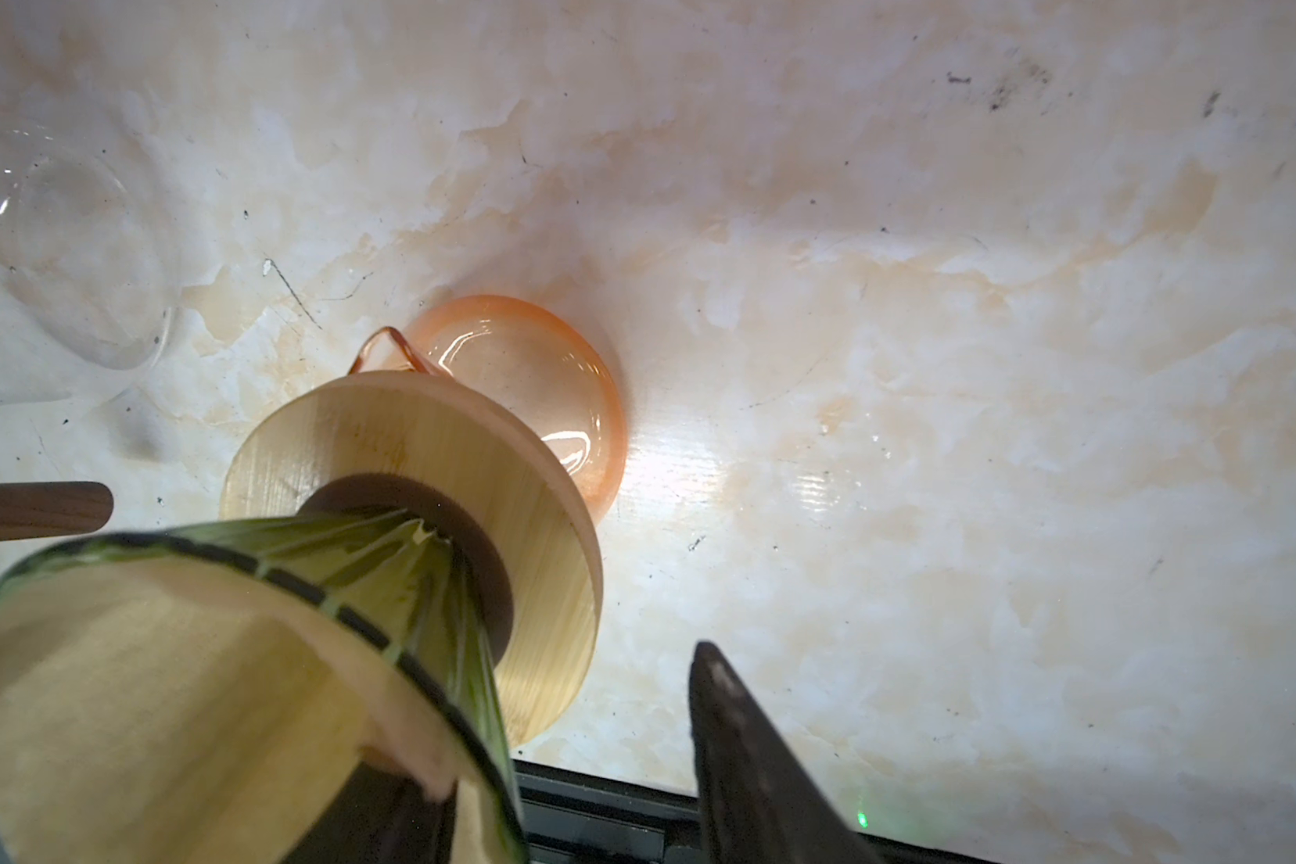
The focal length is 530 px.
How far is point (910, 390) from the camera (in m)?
0.188
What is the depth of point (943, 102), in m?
0.163
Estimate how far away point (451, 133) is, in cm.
19.6
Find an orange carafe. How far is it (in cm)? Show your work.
Position in the image: (541, 385)
Edges: (414, 320), (627, 449)
Apparent size = √((627 − 414)² + (449 − 320)²) = 249 px
Physical size ≈ 10.0 cm
Distance from the camera = focal length × physical size ÷ apparent size = 530 × 10.0 ÷ 249 = 21.3 cm
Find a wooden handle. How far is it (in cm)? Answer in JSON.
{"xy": [17, 510], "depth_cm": 20.8}
